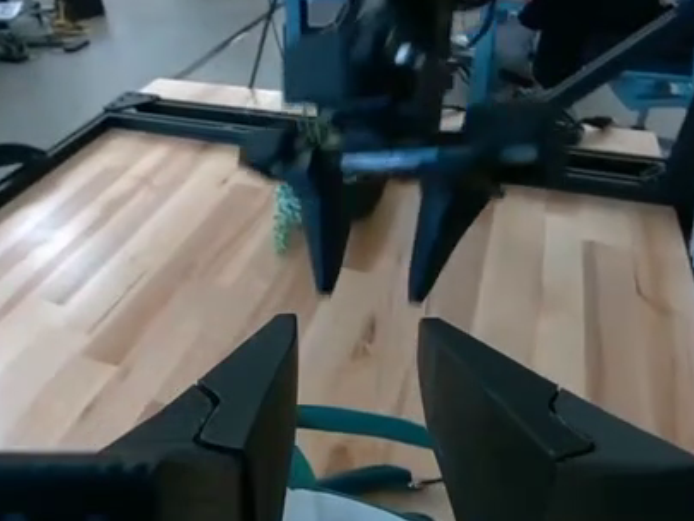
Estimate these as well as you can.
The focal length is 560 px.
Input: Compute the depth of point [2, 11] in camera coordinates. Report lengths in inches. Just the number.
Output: 164.2
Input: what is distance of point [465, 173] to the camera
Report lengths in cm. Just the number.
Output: 29.1
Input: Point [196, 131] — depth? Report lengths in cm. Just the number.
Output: 78.3
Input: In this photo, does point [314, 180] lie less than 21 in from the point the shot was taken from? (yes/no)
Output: yes
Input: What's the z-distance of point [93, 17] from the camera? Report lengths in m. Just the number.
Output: 4.738
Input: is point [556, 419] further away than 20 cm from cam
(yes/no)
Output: no
